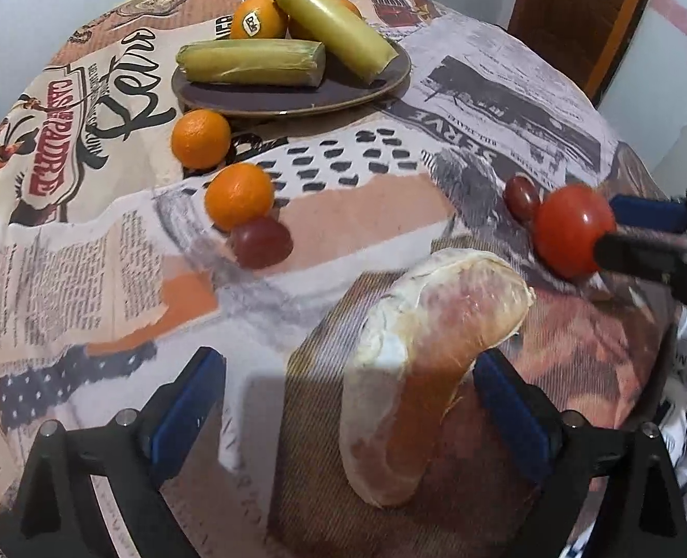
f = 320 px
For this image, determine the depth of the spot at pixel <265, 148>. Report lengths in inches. ~7.0 inches
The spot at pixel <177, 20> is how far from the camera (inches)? ~11.6 inches
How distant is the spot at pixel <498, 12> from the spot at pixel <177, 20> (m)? ~2.210 meters
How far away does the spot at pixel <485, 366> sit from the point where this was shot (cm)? ~9.7 centimeters
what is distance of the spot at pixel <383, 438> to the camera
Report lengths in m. ~0.088 meters
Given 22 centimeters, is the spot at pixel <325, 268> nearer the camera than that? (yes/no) yes
